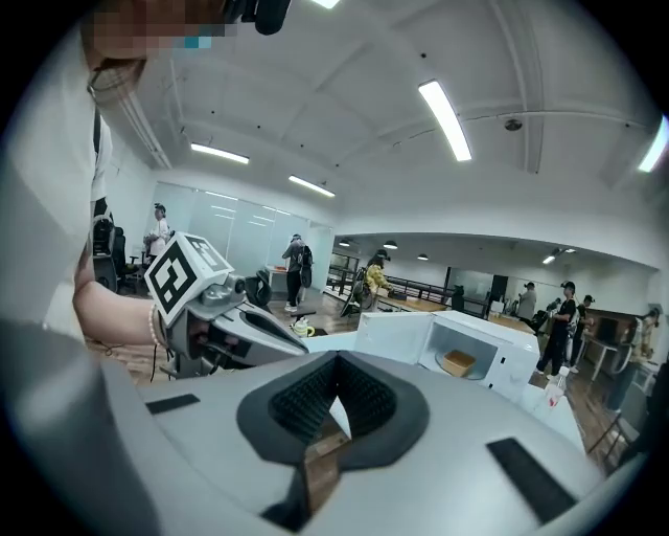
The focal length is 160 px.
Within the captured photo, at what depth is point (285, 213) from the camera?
4424mm

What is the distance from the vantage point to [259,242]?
163.32 inches

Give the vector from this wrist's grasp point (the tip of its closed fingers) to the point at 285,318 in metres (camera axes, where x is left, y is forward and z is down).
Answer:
(1.049, 3.013, 0.949)

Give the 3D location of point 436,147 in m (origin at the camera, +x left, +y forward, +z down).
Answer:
(-1.889, 2.248, -2.341)

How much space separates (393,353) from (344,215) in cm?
530.6

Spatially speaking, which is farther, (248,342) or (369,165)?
(369,165)

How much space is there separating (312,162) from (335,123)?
1.502 metres

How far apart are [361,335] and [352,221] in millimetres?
4864

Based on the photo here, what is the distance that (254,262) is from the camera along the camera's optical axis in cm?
413.7

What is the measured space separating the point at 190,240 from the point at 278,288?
4.590m

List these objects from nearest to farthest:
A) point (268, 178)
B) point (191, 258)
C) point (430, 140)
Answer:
1. point (191, 258)
2. point (430, 140)
3. point (268, 178)

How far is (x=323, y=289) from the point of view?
5.630 meters

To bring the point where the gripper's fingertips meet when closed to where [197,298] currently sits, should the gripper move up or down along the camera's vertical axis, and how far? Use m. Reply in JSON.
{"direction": "up", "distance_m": 0.023}

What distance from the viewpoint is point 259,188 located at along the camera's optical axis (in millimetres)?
3880

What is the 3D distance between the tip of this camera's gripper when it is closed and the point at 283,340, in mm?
82

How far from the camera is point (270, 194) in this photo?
4.073m

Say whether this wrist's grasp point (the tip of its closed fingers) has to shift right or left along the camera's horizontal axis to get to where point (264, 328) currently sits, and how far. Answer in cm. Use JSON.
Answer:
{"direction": "left", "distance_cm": 8.9}

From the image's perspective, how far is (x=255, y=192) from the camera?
3.839 metres

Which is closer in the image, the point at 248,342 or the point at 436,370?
the point at 248,342

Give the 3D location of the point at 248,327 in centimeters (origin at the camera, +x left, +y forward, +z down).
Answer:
(9.7, 15.4, 6.2)

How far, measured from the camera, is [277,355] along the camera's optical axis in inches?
5.75

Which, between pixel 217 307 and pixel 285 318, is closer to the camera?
pixel 217 307

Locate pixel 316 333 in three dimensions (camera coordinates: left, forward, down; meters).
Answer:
(0.189, 1.389, 0.579)

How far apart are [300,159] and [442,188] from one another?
354.8 centimetres

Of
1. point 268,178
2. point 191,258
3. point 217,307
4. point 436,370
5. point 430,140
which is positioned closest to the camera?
point 191,258

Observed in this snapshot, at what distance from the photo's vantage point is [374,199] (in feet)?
14.106

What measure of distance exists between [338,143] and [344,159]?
0.540m
